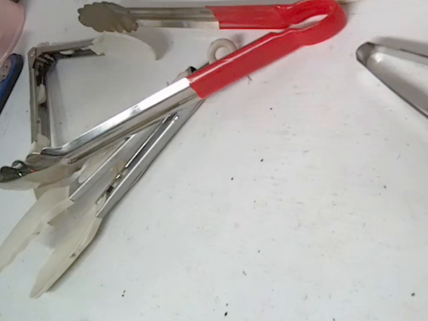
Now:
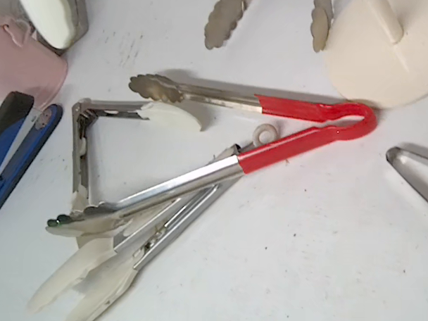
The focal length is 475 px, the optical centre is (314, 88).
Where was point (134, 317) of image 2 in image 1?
[103, 268]
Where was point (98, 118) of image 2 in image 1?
[57, 62]
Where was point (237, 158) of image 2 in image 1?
[189, 80]
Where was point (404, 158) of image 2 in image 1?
[379, 55]
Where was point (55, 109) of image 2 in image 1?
[16, 59]
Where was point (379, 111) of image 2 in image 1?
[347, 5]
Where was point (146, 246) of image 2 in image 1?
[108, 191]
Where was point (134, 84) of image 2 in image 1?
[83, 16]
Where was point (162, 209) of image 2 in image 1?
[117, 148]
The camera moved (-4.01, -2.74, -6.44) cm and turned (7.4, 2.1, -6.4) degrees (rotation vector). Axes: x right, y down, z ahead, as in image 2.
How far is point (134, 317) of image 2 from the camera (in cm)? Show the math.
In image 1: (103, 268)
Lens distortion: small, but non-square pixels can throw off triangulation
Estimated depth ≈ 41.7 cm
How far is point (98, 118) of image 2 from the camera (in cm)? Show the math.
In image 1: (57, 62)
Lens distortion: small
Corrected for the turn = (57, 62) rotated by (-7.4, -2.1, 6.4) degrees = (36, 93)
Parallax in x = 36 − 98 = -62 px
Pixels from centre = 36 − 314 = -278 px
Depth = (focal length × move right − pixels from centre × move ahead) ÷ parallax = (475 × (-4.01) − (-278) × (-6.44)) ÷ (-62) = (-1904.75 − 1790.32) ÷ (-62) = -3695.07 ÷ (-62) = 59.6 cm
